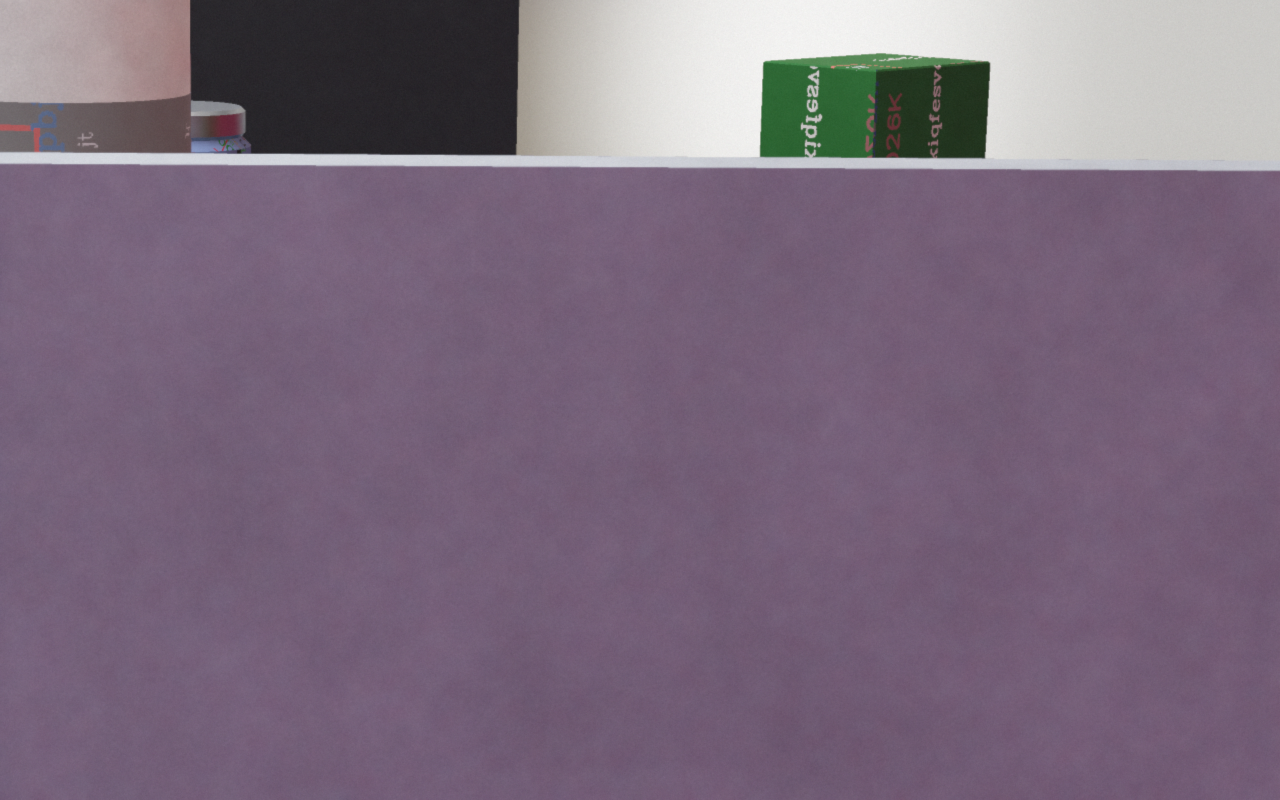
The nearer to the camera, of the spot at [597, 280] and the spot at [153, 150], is the spot at [597, 280].
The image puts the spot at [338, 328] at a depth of 52.4 centimetres.
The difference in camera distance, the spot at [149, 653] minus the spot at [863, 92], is -52.3 centimetres.
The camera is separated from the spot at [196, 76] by 247.0 centimetres.
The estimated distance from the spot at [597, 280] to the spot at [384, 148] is 201.6 centimetres.
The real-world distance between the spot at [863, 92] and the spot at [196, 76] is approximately 152.4 centimetres.
